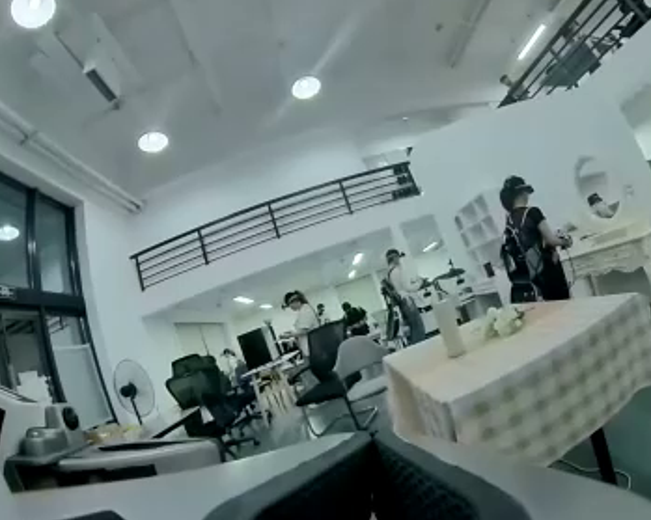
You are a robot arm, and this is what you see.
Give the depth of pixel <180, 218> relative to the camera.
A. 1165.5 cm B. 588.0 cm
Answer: B.
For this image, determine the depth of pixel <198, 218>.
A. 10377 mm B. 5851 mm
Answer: B.
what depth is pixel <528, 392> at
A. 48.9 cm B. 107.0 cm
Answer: A.
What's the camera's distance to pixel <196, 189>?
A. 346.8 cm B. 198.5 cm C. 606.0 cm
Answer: C.
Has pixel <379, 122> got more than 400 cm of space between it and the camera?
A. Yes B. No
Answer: A.
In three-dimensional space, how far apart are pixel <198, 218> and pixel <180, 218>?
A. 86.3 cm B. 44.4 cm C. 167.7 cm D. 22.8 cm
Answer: B.
